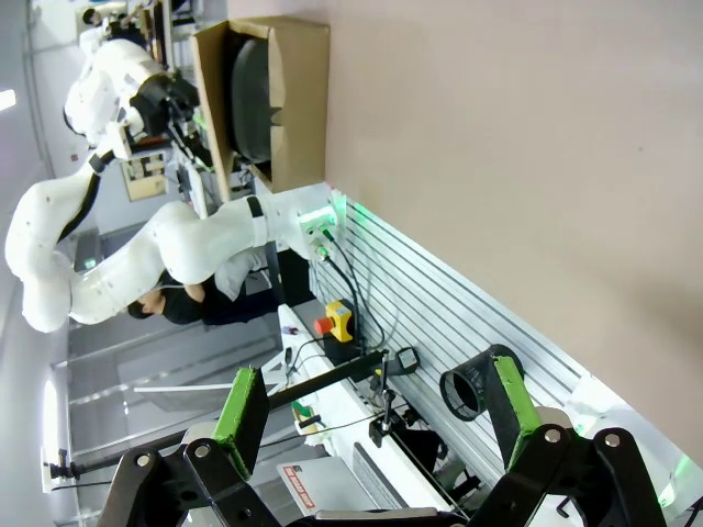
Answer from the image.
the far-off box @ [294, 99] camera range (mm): 492
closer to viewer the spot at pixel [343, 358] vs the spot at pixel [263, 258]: spot at pixel [343, 358]
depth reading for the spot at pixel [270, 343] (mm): 4486
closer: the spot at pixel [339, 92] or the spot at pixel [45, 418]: spot at pixel [339, 92]
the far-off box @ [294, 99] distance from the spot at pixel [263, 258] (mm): 2469
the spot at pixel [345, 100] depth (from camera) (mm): 482
